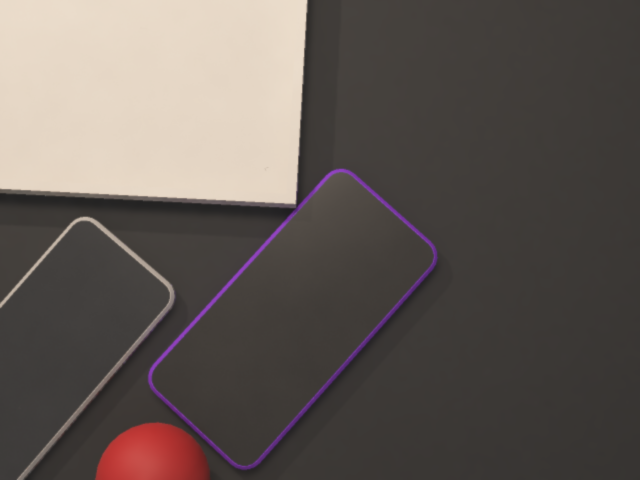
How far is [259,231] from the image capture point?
518 millimetres

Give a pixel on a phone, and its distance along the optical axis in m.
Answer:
(292, 318), 0.505 m

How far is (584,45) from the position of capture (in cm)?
53.0

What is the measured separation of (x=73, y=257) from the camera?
509mm

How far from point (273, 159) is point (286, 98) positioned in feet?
0.115

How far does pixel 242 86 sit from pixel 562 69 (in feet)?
0.586

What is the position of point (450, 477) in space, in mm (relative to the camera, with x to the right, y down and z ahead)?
(69, 126, 503)

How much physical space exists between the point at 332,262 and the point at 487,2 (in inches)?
6.76

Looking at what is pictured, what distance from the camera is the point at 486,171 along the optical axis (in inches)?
20.54

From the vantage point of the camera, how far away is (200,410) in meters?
0.499

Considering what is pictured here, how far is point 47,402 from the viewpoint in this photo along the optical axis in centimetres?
50.0

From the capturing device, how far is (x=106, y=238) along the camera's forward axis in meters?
0.510

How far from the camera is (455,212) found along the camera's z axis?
519 mm

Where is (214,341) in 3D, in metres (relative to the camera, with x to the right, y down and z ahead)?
(-0.056, 0.054, 0.504)
